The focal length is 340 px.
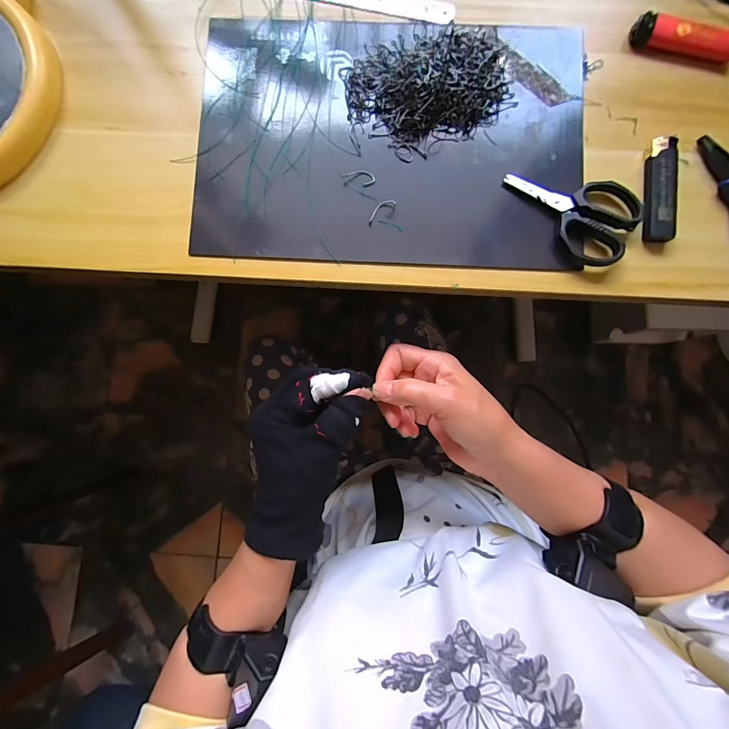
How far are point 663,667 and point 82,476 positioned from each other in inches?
52.17

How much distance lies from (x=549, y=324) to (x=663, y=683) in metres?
1.015

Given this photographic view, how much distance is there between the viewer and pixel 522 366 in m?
1.067

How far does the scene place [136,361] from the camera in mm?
1088

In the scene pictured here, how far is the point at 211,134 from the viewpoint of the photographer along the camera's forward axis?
0.274 meters

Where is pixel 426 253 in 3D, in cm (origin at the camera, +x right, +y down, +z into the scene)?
(4.8, -8.6, 26.6)

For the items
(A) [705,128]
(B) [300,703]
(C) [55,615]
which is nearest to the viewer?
(B) [300,703]

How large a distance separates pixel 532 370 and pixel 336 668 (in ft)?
3.358

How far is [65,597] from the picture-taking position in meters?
0.982

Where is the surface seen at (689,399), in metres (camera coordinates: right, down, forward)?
(1.032, 0.110, 1.092)

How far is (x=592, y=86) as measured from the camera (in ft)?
0.897

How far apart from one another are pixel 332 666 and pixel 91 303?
1.301m

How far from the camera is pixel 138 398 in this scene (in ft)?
3.542

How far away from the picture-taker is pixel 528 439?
27.6cm

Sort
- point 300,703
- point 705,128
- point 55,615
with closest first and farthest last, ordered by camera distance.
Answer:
point 300,703
point 705,128
point 55,615

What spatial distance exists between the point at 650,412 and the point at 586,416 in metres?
0.192

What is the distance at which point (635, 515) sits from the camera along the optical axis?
0.907 ft

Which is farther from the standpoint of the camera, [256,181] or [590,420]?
[590,420]

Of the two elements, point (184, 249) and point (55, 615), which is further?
point (55, 615)

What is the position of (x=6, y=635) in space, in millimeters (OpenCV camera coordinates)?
(-1033, 781, 993)

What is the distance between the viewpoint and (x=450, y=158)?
0.271 m

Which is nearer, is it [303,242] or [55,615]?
[303,242]

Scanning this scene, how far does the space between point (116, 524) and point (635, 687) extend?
1243mm
